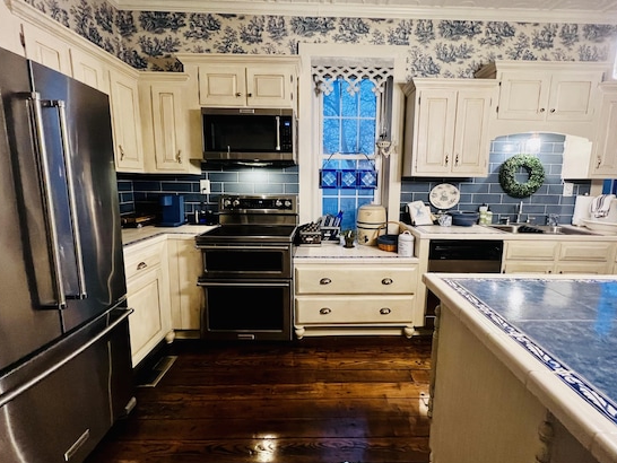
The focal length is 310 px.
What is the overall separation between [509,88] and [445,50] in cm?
67

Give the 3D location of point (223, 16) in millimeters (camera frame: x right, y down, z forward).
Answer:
(-745, -1907, 2733)

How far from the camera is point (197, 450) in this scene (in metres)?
1.60

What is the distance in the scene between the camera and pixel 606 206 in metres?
2.51

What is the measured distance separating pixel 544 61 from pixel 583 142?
2.64 ft

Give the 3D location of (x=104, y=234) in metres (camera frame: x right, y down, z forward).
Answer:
(-0.99, 0.01, 1.57)

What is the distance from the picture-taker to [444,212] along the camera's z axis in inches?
114

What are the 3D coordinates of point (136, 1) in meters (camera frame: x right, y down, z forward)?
(-1.47, -1.98, 2.70)

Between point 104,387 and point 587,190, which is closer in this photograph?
point 104,387

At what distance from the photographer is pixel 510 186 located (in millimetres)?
2790

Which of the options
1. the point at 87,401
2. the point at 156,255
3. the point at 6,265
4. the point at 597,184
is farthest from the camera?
the point at 597,184

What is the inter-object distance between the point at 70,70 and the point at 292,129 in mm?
1412

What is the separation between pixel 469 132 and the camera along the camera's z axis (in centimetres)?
254

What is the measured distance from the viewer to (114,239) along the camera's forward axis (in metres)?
1.66

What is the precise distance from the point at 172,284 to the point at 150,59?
2.03 meters

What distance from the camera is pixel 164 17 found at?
276cm

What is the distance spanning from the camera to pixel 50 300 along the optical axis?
1240 millimetres

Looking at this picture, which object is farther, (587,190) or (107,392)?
(587,190)

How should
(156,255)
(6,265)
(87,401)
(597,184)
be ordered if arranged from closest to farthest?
(6,265), (87,401), (156,255), (597,184)

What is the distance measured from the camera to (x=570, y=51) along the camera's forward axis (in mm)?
2660

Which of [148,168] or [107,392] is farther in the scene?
[148,168]

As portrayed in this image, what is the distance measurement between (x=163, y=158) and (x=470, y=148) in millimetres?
2629

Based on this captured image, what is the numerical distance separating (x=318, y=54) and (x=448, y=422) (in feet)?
9.35
